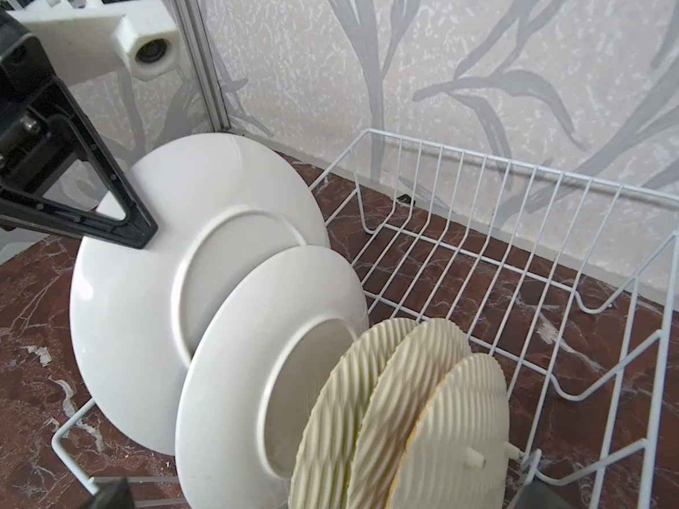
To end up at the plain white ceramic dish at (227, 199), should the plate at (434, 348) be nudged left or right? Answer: Left.
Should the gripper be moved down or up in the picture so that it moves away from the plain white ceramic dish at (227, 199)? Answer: Down.
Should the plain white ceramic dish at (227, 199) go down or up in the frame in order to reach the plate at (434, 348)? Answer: Down.
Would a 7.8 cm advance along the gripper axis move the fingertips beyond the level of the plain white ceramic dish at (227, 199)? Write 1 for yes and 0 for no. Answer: 0
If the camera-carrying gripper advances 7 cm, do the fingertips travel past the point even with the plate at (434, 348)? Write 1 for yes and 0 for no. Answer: 0
